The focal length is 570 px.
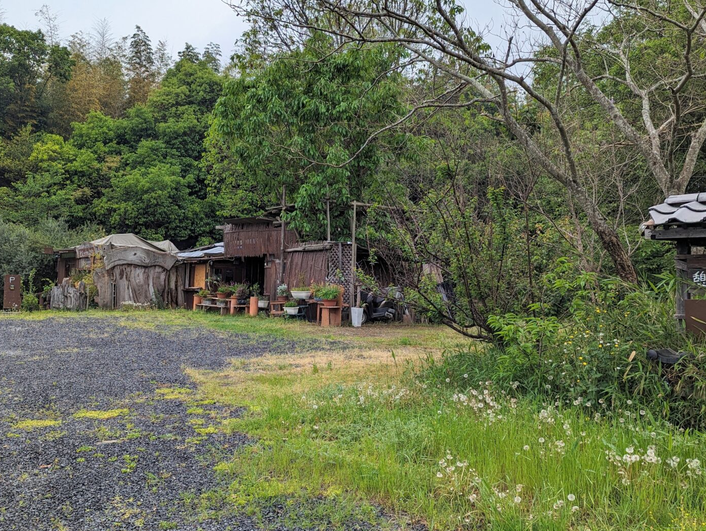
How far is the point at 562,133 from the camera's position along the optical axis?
5001 millimetres

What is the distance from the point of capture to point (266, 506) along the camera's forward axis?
2763mm

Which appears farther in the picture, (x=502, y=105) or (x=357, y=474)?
(x=502, y=105)

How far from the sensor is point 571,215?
284 inches

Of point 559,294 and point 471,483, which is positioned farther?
point 559,294

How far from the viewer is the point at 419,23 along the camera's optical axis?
4409mm

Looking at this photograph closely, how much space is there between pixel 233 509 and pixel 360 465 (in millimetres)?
769

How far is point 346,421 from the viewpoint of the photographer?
162 inches

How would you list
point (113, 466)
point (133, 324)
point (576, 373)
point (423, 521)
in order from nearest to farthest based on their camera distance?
point (423, 521) → point (113, 466) → point (576, 373) → point (133, 324)

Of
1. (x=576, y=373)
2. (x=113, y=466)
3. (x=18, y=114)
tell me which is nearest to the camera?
(x=113, y=466)

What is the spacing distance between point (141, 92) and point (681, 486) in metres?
31.5

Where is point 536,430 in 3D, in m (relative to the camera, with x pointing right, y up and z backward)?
(1.06, -0.96, -3.44)

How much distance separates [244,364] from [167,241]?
13.5 metres

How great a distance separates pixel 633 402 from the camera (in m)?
3.70

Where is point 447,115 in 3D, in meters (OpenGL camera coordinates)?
(1.74, 2.81, -10.70)

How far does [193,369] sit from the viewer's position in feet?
21.3

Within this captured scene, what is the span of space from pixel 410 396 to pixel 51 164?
22243mm

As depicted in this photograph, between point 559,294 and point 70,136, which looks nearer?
point 559,294

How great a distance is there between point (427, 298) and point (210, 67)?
27.0 meters

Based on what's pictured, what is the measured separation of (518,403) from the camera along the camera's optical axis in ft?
13.5

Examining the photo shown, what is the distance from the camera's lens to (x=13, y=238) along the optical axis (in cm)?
1599

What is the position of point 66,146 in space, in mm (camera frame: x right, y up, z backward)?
(-12140, 5077, -23114)

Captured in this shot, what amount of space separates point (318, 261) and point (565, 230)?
269 inches
